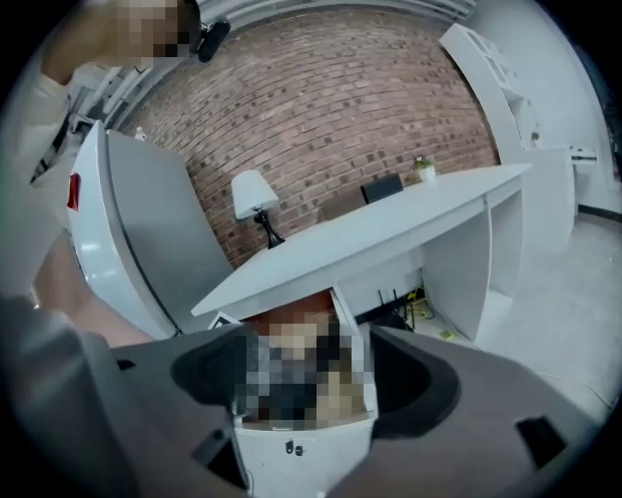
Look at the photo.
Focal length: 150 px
The spot at pixel (x=412, y=182) has a depth from the camera of 768 mm.
The depth of the spot at pixel (x=211, y=278) minus the depth of the spot at pixel (x=182, y=287) comes out to 178 mm.
The spot at pixel (x=201, y=152) sits 705 mm from the camera.
From the spot at pixel (x=367, y=278) to the spot at pixel (x=426, y=279) it is 386 mm.
The spot at pixel (x=219, y=138) lies at roughly 689 mm from the camera.
